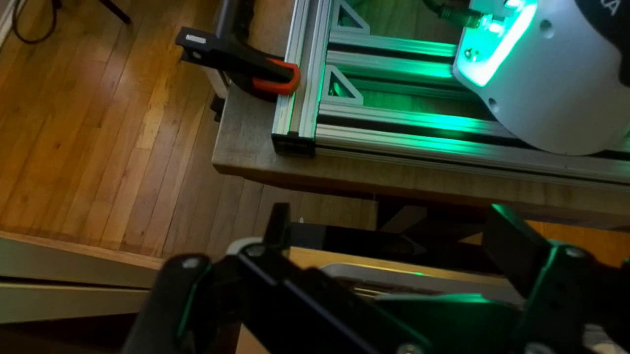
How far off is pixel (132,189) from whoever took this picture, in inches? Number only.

45.3

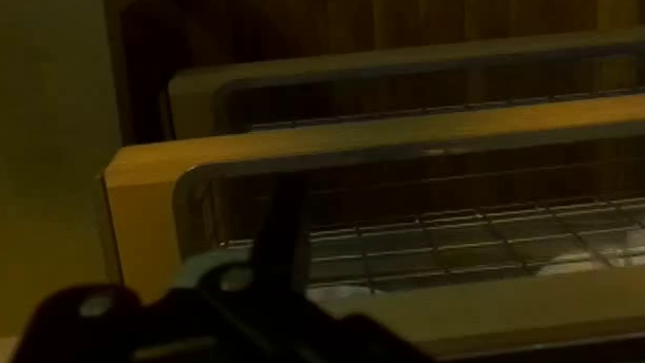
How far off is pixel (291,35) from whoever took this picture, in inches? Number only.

41.8

